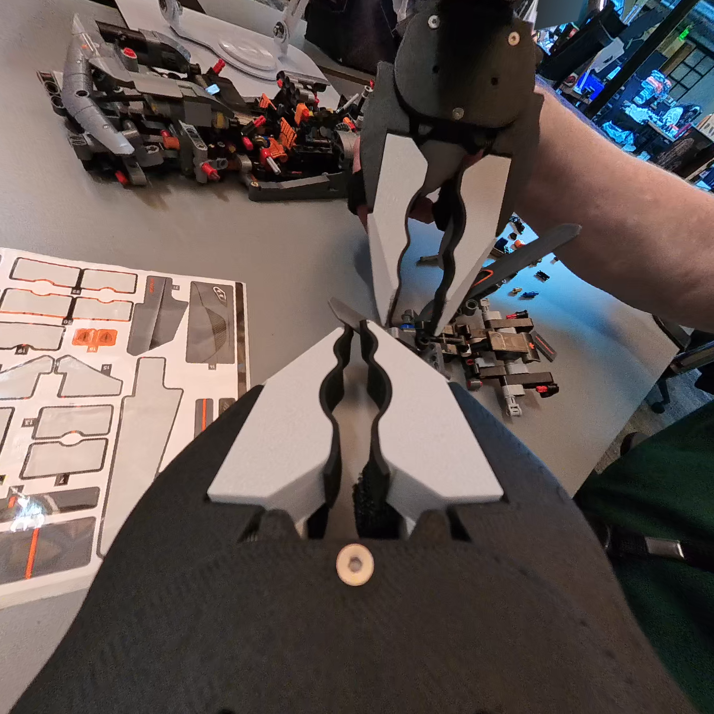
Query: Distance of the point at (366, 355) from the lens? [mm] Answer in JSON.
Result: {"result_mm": 125}
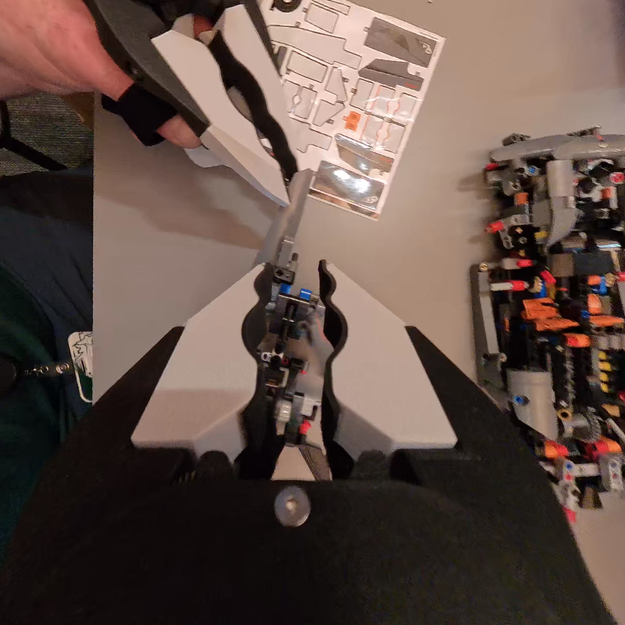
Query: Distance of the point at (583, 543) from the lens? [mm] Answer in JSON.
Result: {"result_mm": 284}
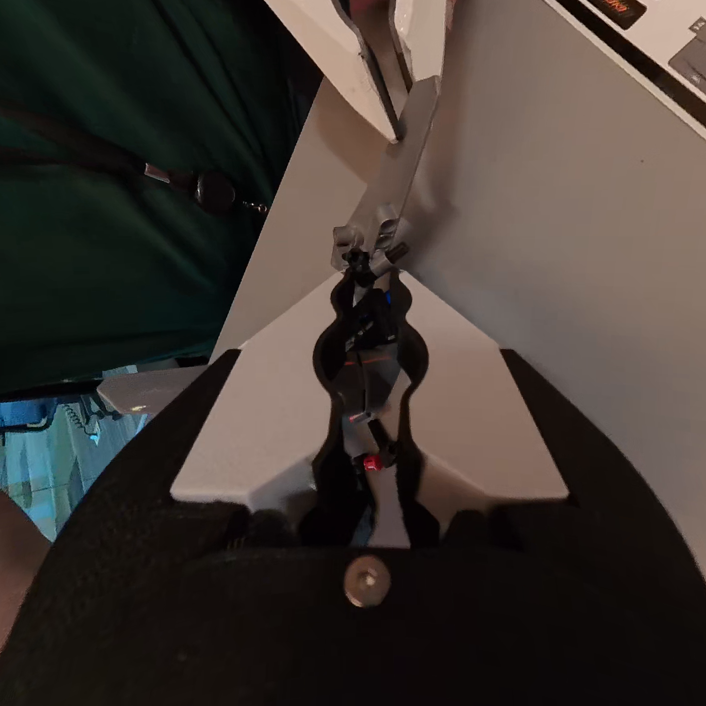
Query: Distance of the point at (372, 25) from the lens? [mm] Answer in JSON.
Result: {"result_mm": 192}
